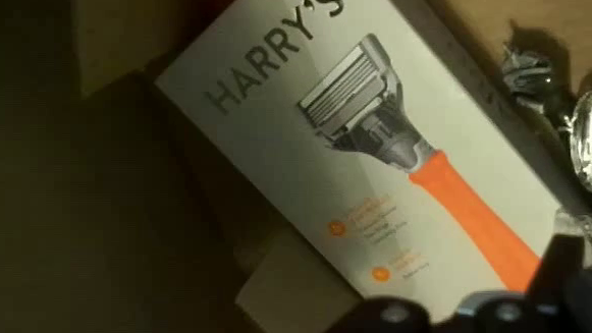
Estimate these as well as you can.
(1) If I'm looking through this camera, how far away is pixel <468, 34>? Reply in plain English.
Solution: The z-distance from the camera to pixel <468, 34> is 32.0 centimeters.
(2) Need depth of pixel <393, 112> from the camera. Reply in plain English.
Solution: The camera sees pixel <393, 112> at a depth of 31.7 centimeters.
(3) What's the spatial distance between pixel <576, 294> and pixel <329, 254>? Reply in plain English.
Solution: The Euclidean distance from pixel <576, 294> to pixel <329, 254> measures 24.1 centimeters.
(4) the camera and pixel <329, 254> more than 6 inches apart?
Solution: Yes
